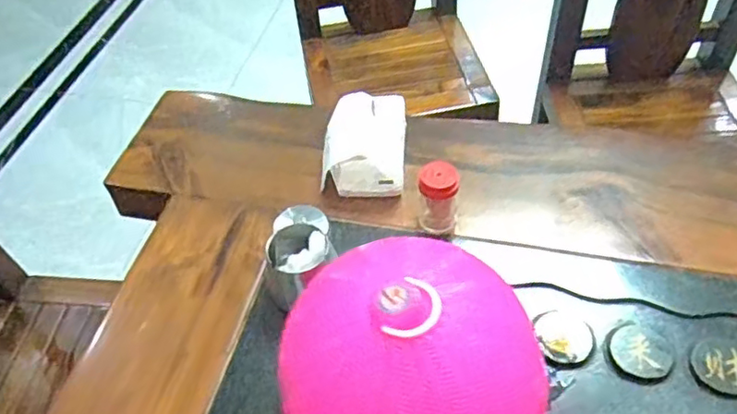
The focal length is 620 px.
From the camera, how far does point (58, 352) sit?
1146mm

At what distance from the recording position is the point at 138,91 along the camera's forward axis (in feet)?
7.04

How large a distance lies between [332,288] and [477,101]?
98.3 cm

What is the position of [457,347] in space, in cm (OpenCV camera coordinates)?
(7.3, 11.6, 51.0)

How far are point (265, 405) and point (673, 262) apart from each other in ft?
1.68

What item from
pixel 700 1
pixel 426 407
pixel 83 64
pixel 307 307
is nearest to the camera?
pixel 426 407

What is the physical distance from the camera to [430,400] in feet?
1.65

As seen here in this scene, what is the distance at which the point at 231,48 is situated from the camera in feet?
7.11

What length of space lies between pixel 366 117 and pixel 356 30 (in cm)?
77.4

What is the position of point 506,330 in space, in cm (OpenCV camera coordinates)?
(12.5, 11.1, 55.9)

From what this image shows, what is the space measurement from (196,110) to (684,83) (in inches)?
40.66

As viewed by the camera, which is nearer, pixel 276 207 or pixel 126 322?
pixel 126 322

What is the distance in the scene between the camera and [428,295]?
0.52m

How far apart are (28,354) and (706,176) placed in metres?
1.14

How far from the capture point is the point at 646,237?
30.50 inches

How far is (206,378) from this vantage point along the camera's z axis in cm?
70.2

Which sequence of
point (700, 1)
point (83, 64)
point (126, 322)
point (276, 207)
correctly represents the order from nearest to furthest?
point (126, 322), point (276, 207), point (700, 1), point (83, 64)

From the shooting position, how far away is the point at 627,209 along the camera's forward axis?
2.616 ft

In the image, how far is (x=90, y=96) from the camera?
2.12 meters

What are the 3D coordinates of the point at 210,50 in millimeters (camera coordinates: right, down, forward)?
(-561, -554, 2195)

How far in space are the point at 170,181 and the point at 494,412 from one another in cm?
57.8

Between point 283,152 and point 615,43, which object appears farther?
point 615,43
